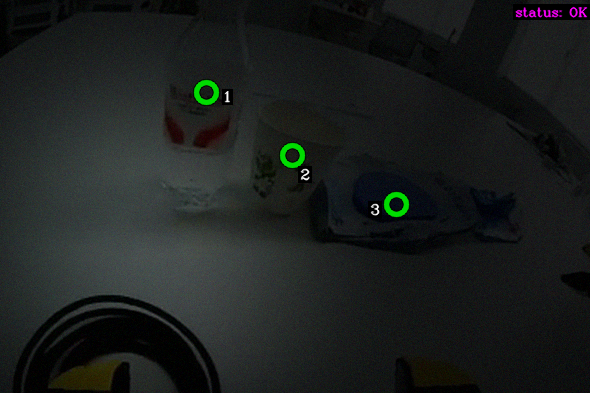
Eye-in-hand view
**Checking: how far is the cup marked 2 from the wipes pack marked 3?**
144 mm

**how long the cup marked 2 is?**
88 mm

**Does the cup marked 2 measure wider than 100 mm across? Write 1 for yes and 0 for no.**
0

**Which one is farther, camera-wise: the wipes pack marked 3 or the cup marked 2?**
the wipes pack

